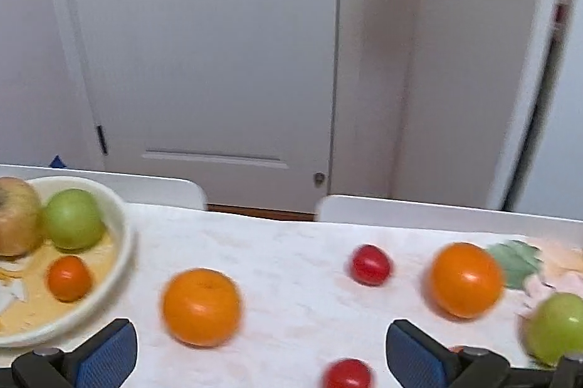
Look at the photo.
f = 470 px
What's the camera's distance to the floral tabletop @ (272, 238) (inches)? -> 15.9 in.
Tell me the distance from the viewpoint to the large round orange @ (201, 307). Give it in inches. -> 12.1 in.
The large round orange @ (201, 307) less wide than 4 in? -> Yes.
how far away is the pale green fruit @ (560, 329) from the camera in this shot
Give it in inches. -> 10.6 in.
